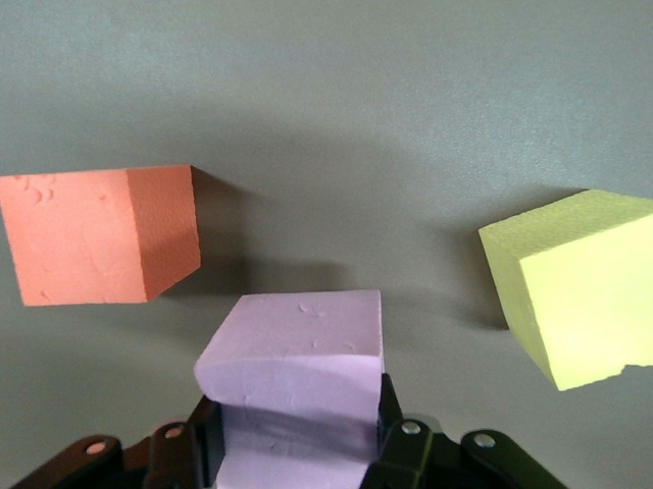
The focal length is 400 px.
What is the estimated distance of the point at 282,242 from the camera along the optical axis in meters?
0.221

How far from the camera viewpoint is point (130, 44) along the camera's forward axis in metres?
0.203

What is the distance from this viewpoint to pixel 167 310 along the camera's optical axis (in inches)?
9.37

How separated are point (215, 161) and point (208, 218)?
0.032m

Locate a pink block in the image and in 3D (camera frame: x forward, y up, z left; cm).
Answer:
(296, 358), at (12.6, -3.6, 1.0)

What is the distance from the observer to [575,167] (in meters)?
0.196

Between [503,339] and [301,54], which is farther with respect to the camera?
[503,339]

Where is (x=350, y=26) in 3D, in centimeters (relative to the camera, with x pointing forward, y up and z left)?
(19.0, 10.7, -1.0)

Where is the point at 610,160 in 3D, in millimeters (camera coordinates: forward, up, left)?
(193, 42, -139)

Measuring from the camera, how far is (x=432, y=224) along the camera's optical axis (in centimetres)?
21.0

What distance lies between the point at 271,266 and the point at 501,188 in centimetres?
13.0

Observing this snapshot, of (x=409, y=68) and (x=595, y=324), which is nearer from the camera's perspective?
(x=595, y=324)

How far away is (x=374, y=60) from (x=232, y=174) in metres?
0.094

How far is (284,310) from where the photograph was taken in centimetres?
16.0

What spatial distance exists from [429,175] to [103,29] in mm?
185

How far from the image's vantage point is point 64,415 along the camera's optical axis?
26.5 centimetres

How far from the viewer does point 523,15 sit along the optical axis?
0.182 metres
